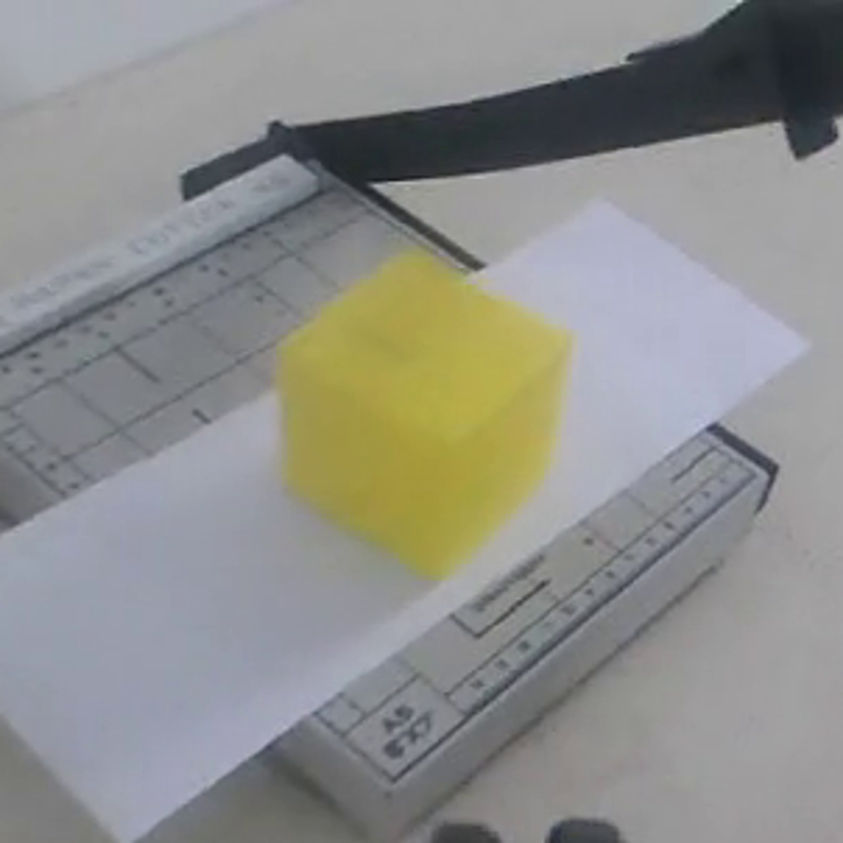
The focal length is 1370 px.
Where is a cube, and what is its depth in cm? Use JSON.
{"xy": [425, 406], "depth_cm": 37.6}
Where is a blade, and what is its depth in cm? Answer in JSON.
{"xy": [769, 68], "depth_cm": 38.7}
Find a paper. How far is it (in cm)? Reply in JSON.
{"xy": [101, 657], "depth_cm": 38.6}
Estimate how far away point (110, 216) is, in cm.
55.9
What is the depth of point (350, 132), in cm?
51.7
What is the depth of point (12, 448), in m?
0.43
